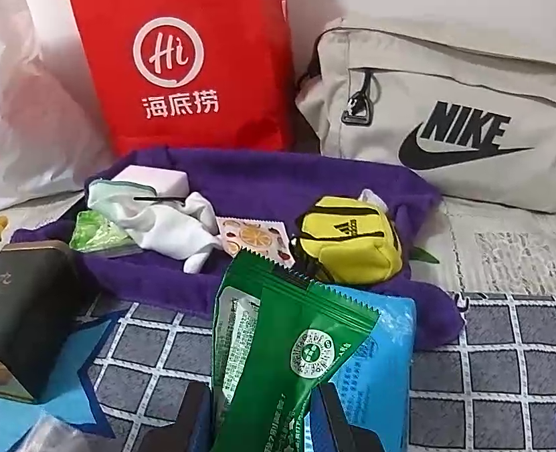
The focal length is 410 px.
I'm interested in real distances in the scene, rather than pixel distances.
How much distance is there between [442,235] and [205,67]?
0.30m

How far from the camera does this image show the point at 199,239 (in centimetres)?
33.4

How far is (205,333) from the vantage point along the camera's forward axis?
291 mm

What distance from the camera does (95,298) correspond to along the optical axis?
0.33 m

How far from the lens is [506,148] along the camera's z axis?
37.4 cm

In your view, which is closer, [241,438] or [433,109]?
[241,438]

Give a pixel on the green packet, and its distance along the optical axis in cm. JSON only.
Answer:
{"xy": [271, 409], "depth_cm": 11.2}

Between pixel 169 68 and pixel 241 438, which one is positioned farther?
pixel 169 68

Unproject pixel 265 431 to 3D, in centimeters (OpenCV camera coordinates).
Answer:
(-0.3, 5.9, 10.8)

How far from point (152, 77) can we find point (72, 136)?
0.447 ft

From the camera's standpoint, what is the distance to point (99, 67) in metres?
0.45

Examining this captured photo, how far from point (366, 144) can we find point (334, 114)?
51 mm

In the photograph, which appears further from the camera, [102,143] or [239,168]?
[102,143]

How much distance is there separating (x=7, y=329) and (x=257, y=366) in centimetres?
21.5

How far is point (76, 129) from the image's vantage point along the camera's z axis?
48.3 cm

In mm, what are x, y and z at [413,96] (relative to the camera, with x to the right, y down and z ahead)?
(136, -135, 391)

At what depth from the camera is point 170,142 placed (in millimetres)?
491

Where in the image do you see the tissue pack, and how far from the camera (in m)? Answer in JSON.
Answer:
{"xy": [377, 370], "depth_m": 0.190}

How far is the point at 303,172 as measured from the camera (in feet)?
1.44
